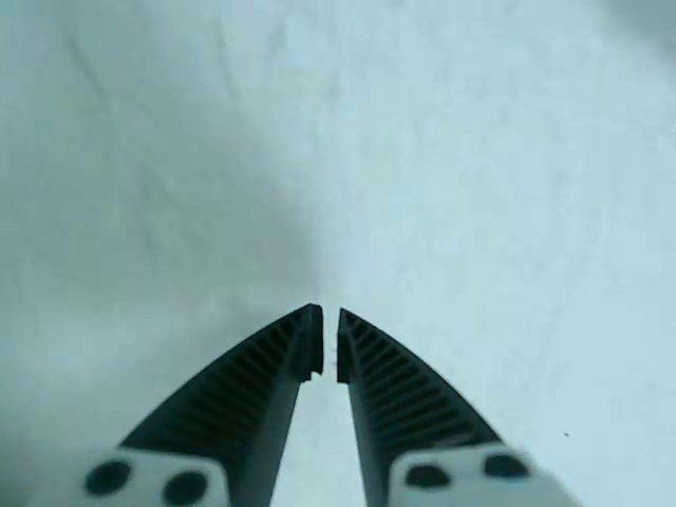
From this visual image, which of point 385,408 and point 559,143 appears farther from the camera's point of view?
point 559,143

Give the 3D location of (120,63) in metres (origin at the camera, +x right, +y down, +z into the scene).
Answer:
(-0.060, -0.050, 0.126)

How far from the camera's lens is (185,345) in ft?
0.447

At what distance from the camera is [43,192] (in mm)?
127

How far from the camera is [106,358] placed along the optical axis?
134mm

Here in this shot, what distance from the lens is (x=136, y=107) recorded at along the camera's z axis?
127 millimetres

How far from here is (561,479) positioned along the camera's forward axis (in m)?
0.155

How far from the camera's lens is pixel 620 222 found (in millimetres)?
147

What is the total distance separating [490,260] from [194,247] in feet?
0.284

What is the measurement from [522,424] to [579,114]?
9.6 centimetres

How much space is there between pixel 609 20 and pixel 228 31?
0.109 m

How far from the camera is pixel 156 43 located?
0.126 metres

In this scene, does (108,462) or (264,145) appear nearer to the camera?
(108,462)

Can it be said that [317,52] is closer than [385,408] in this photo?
No

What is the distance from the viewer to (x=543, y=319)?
14.8cm

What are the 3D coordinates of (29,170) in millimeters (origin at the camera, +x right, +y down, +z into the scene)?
(-84, -22, 126)

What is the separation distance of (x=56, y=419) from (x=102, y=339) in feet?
0.088

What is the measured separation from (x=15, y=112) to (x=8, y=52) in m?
0.015

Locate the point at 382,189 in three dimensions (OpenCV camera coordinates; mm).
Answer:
(10, -19, 138)

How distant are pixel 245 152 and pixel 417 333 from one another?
7.3cm

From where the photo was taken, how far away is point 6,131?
124mm
